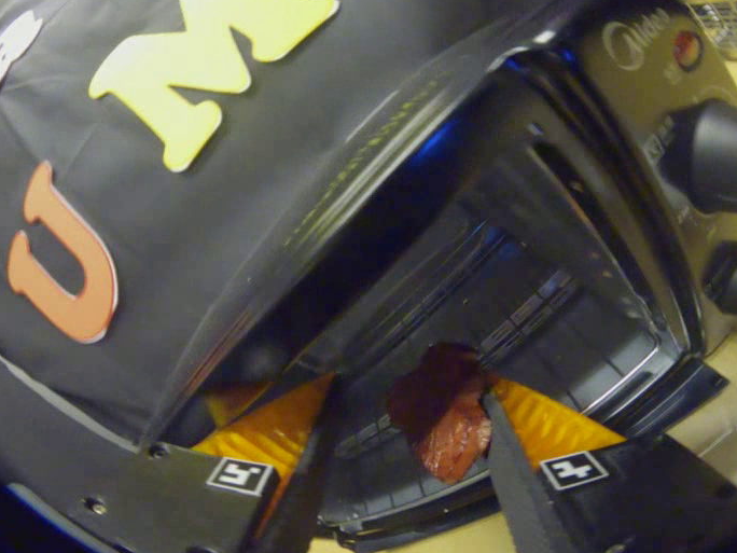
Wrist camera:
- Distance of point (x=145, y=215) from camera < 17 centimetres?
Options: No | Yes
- No
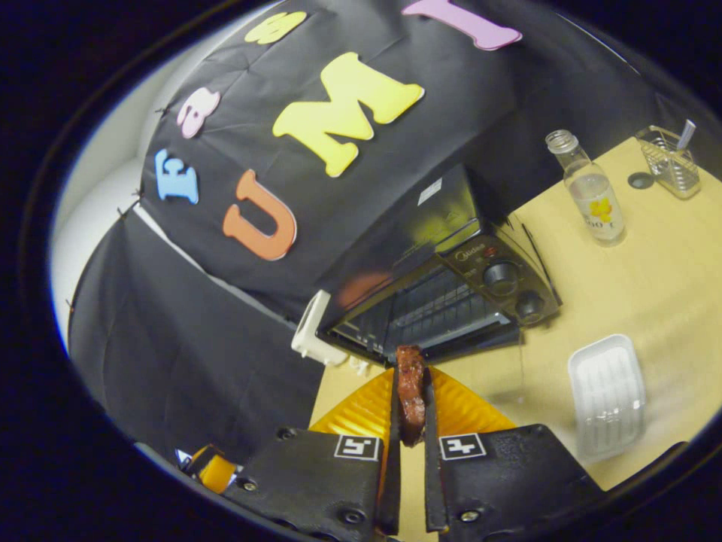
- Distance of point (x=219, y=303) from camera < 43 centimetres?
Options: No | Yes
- No
